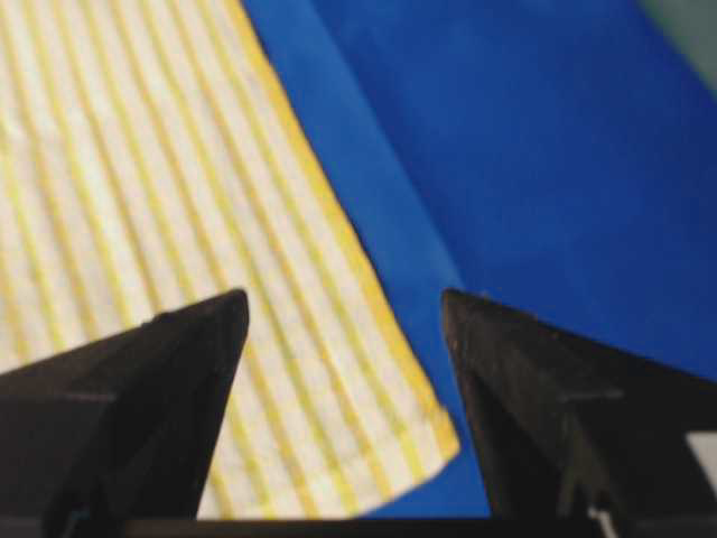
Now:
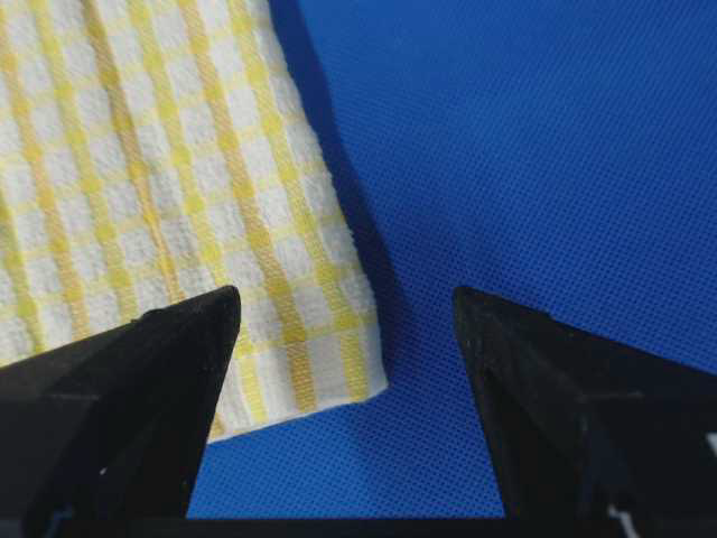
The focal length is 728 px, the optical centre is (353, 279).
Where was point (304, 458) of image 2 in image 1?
out of view
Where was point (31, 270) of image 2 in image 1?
out of view
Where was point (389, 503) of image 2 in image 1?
out of view
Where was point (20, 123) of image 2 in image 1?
out of view
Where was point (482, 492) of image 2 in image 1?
out of view
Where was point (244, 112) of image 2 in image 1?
hidden
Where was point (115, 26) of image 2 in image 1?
out of view
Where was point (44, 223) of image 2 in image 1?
out of view
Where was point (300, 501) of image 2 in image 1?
out of view
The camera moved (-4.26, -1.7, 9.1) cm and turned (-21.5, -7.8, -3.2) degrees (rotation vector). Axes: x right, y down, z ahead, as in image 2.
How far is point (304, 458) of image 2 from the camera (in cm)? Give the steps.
Same point in image 1: out of view, so can't triangulate
Estimated depth ≈ 18.5 cm
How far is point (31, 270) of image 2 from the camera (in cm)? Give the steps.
Same point in image 1: out of view, so can't triangulate
Estimated depth ≈ 18.9 cm
